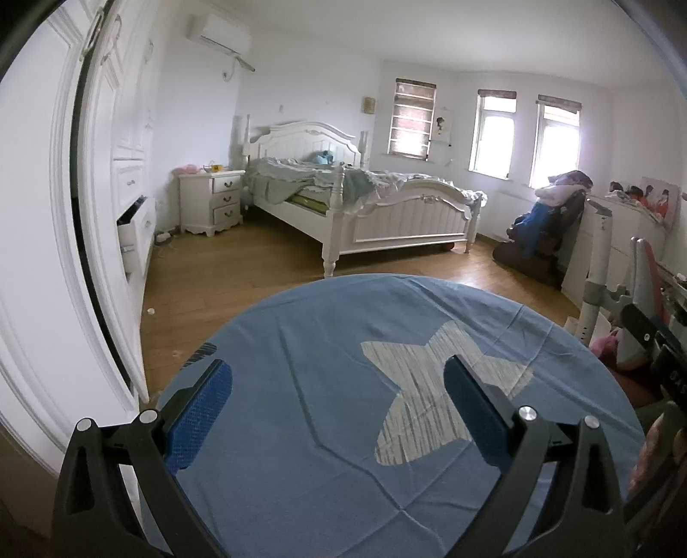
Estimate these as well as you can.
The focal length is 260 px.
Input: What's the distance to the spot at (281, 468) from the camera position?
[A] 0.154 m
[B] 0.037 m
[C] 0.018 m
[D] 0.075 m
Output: [A]
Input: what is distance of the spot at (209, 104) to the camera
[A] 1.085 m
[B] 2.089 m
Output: [B]
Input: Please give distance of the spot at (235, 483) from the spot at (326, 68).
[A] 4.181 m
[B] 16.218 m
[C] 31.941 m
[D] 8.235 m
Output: [A]
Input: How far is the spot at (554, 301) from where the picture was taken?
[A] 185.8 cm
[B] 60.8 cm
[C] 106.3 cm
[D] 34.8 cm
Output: [A]
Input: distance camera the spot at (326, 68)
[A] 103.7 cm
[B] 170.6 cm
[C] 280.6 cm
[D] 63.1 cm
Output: [C]
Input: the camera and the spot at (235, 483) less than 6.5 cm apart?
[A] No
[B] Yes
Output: [A]
